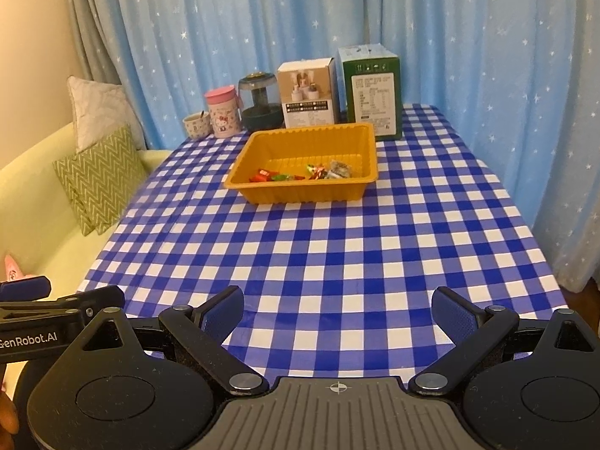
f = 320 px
What would you say the width of the orange tray is? Give it in inches. Roughly is fine. Leave out the unit.

11

Camera distance of the white cushion located at (102, 109)? Give it in inches. Roughly is fine. Leave out the unit.

45

Estimate the distance that separates the green box located at (370, 68) and the orange tray located at (286, 151). Give it in inches. Roughly is fine. Leave out the unit.

10

